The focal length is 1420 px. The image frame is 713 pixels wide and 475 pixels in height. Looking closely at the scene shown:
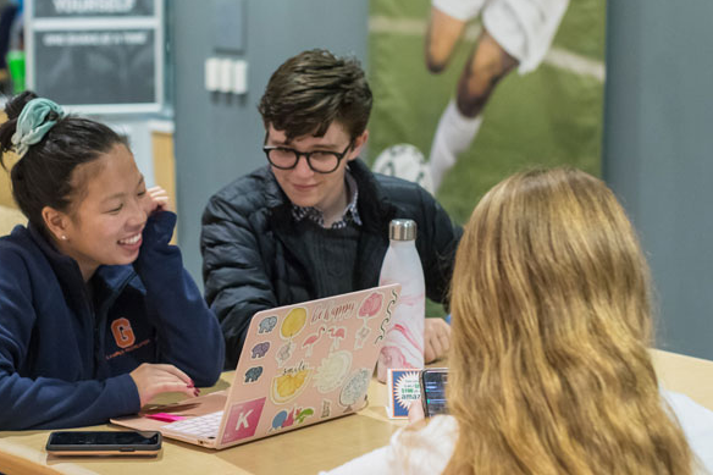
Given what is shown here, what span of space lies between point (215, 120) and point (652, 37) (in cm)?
197

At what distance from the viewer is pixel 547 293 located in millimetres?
1300

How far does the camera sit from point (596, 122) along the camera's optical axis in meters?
3.94

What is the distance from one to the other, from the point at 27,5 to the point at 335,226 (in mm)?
4064

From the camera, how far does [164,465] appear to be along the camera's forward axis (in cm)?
188

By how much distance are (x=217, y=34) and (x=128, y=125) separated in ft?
4.07

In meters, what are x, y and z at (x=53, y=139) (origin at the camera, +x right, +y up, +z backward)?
(-0.48, 0.15, -2.21)

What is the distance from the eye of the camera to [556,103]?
4.05 meters

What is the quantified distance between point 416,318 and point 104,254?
496mm

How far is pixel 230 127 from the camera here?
17.3 feet

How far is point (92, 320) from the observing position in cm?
224

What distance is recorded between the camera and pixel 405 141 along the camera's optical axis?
4623 mm

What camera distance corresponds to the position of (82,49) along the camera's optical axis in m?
6.38

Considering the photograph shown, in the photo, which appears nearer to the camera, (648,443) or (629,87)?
(648,443)

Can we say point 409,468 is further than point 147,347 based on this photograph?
No

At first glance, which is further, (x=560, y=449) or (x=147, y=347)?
(x=147, y=347)

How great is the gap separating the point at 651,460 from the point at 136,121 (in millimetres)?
5404

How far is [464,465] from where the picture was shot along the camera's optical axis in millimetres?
1282

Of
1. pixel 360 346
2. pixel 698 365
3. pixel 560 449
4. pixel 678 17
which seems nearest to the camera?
pixel 560 449

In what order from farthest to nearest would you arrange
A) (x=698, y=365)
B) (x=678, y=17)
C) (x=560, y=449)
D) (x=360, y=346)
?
(x=678, y=17) → (x=698, y=365) → (x=360, y=346) → (x=560, y=449)

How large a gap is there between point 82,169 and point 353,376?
0.54 meters

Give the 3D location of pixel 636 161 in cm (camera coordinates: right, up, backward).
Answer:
(77, 21, -396)

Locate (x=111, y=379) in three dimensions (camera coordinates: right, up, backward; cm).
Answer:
(-37, -21, -211)
